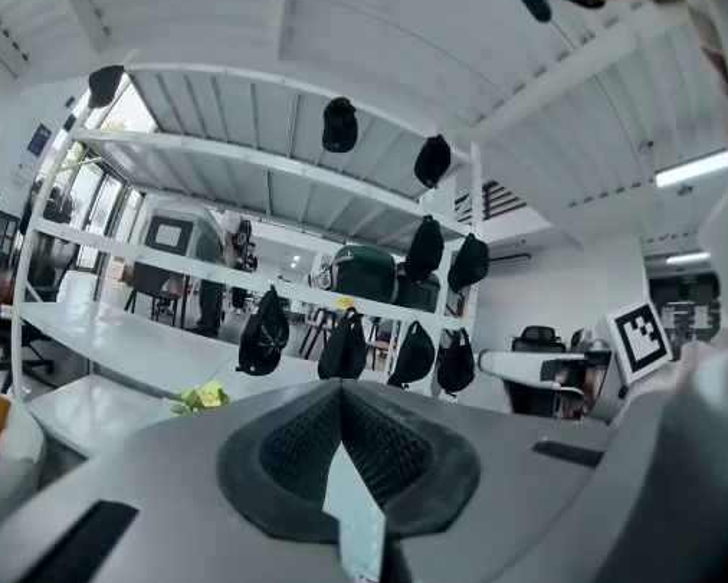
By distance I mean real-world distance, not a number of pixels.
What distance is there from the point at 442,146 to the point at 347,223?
0.62 meters

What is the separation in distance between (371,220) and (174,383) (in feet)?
3.46

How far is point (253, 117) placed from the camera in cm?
83.7

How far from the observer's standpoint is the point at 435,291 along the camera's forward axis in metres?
1.12

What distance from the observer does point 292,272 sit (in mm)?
4890

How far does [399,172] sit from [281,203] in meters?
0.74

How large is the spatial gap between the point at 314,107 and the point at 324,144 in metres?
0.31

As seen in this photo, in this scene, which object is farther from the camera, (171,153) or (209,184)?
(209,184)

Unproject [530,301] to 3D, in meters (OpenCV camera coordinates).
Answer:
(3.121, 0.223, 3.663)

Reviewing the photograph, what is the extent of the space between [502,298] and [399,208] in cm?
436.0

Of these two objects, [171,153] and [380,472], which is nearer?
[380,472]

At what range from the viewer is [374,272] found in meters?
0.92

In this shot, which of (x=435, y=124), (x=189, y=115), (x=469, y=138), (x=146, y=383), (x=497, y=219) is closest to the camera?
(x=146, y=383)

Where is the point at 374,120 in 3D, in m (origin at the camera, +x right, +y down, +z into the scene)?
(0.072, -0.790, 0.845)

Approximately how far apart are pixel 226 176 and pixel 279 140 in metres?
0.50

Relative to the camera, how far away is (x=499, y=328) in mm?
4095

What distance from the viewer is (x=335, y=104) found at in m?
0.63

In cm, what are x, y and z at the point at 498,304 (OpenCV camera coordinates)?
(278.2, 29.0, 423.2)

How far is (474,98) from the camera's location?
4.619 ft

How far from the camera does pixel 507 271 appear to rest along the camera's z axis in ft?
13.79

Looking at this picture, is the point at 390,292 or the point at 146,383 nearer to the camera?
the point at 146,383

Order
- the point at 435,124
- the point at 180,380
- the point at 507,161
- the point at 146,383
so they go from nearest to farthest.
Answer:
the point at 146,383 < the point at 180,380 < the point at 435,124 < the point at 507,161

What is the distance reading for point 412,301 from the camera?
3.454 feet
